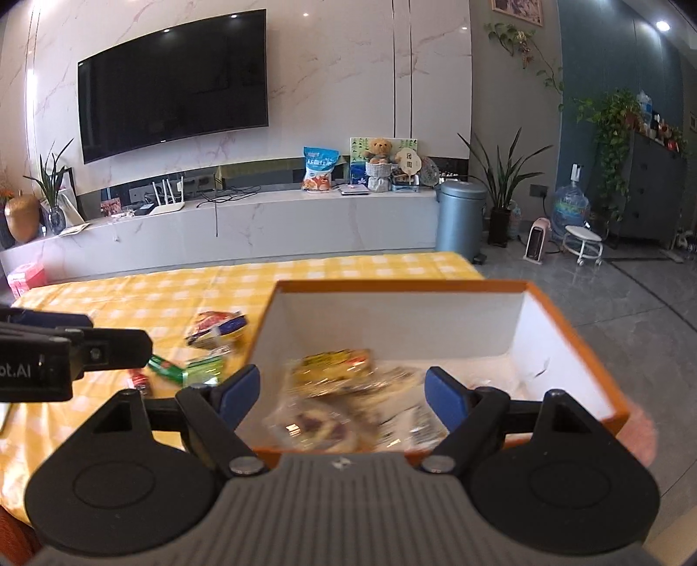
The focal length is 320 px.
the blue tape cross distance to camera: not in the image
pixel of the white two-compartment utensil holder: no white two-compartment utensil holder in view
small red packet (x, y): x=142, y=383
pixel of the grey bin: x=461, y=217
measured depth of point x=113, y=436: 5.4 cm
